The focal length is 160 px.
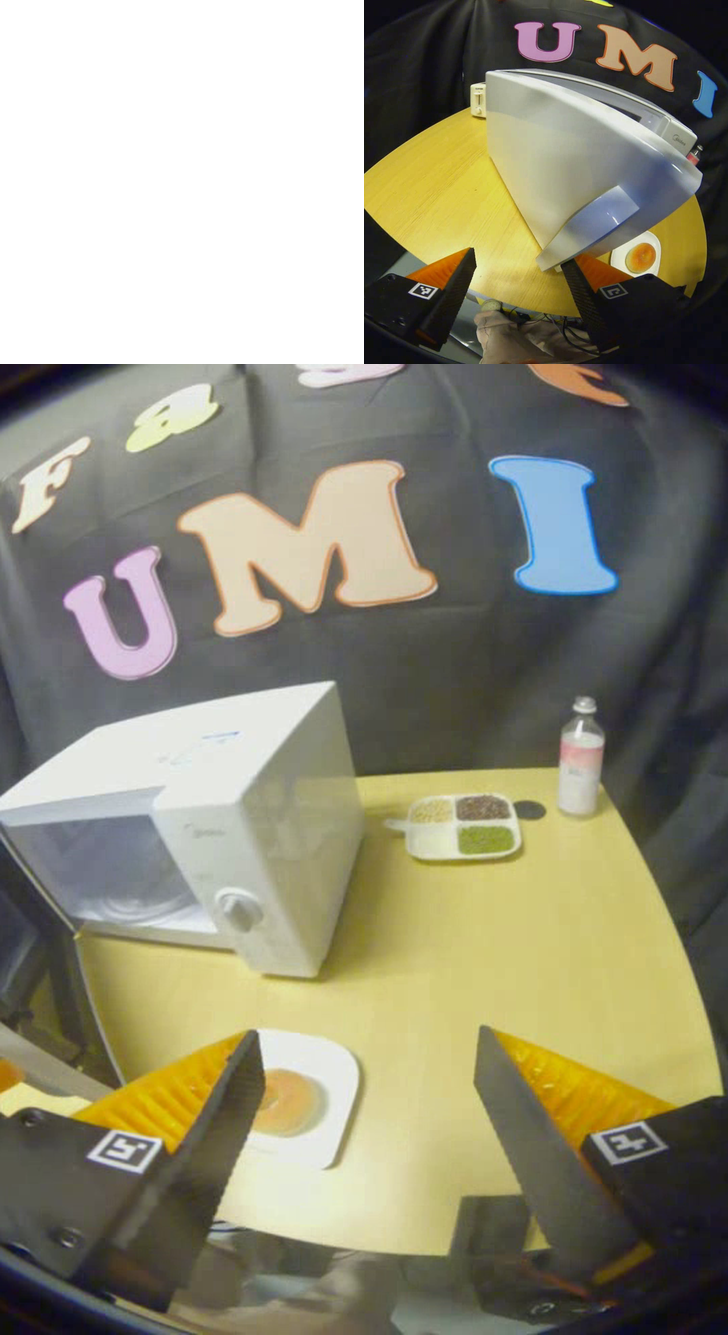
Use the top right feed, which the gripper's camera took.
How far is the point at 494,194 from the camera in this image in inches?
12.70

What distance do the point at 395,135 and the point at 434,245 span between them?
1.950 feet

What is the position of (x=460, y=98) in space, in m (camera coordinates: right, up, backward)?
(-0.462, 0.554, -0.717)

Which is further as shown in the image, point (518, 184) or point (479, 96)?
point (479, 96)

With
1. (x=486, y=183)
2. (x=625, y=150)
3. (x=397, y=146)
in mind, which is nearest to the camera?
(x=625, y=150)

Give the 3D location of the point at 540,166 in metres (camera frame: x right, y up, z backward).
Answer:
(-0.006, 0.019, -0.177)

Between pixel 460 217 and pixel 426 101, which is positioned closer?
pixel 460 217

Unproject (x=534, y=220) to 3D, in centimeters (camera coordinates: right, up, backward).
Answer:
(-1.5, -6.6, -23.6)

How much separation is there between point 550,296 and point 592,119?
27.2cm

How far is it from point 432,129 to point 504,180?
0.43 metres

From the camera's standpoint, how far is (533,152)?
18.2cm

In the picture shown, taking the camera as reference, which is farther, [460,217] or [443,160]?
[443,160]

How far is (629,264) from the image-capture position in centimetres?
25.8

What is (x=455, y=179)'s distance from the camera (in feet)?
1.08

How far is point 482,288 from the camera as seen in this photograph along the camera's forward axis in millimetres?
183

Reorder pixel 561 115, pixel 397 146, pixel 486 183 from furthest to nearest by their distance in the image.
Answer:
pixel 397 146 → pixel 486 183 → pixel 561 115

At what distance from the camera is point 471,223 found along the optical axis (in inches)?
10.33

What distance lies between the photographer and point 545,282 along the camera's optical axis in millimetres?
215

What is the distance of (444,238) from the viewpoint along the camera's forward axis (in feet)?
0.74

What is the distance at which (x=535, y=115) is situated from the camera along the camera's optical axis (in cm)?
15.2

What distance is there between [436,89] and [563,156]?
831mm

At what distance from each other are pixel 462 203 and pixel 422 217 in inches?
3.62

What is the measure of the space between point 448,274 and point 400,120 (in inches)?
28.54
